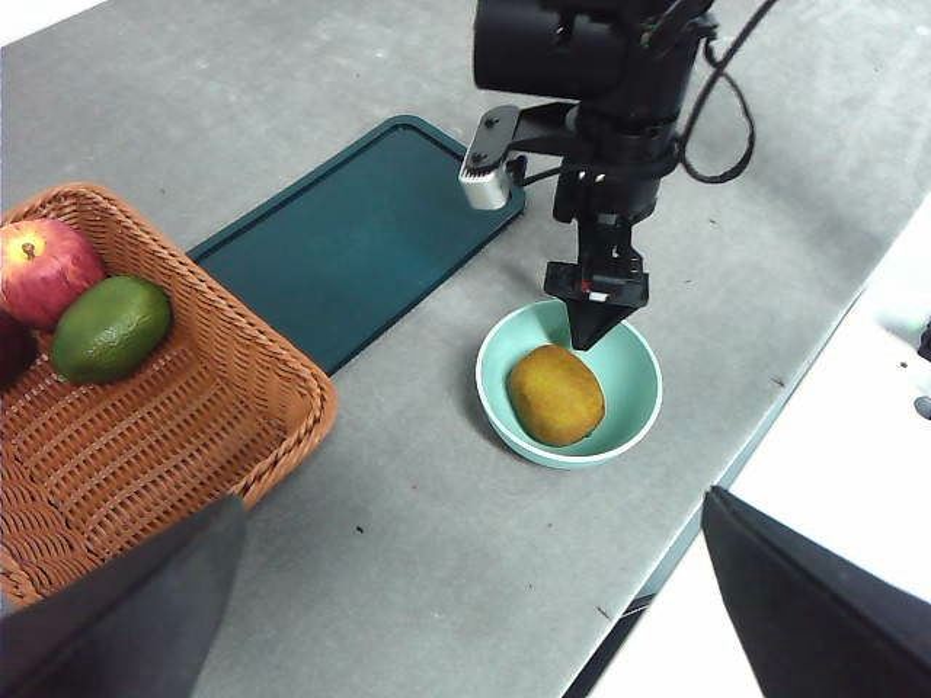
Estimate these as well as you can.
Suppose the photo fades out column by column, beginning on the right. Is the mint-green bowl near [621, 359] gone before the middle of the picture?
Answer:
Yes
To bring the green fruit near [118, 320] to the middle of the view, should the viewport pan left or right?
Answer:
Left
